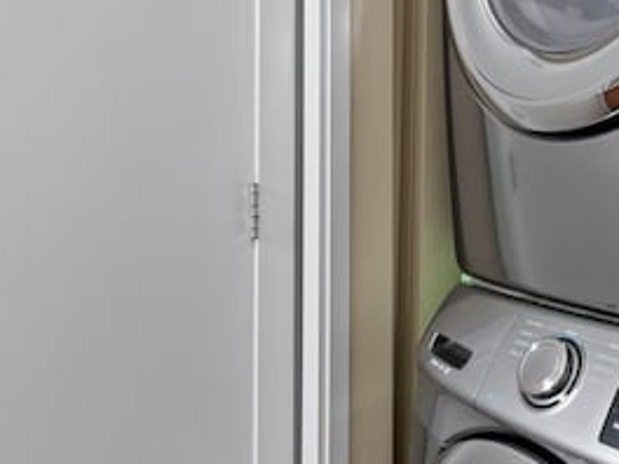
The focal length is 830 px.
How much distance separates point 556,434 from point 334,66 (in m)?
0.75

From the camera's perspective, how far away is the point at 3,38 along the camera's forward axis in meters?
1.20

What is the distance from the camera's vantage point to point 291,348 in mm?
1517

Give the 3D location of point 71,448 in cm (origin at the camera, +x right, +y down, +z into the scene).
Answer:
(-33, 31, 131)

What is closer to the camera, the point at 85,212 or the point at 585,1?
the point at 585,1

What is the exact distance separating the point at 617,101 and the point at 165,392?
85 cm

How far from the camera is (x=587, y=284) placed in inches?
40.2

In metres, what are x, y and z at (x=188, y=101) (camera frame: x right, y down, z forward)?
(-0.18, -0.21, 1.36)

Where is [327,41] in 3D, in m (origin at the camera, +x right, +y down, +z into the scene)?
(0.03, -0.33, 1.43)

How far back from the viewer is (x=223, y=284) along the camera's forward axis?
4.68 ft

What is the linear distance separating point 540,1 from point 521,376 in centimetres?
51

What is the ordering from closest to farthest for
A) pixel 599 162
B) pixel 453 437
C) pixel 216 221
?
pixel 599 162
pixel 453 437
pixel 216 221

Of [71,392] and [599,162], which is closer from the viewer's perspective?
[599,162]

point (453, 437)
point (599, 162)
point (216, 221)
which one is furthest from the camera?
point (216, 221)

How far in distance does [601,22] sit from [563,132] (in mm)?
145

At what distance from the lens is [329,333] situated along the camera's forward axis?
1463 mm

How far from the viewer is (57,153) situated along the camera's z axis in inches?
49.3

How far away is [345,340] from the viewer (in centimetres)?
149

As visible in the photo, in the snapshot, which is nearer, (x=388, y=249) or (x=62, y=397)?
(x=62, y=397)

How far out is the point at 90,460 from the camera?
1.32 metres

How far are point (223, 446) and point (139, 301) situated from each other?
299 millimetres

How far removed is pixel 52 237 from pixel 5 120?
17 cm

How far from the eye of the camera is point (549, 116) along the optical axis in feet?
3.27
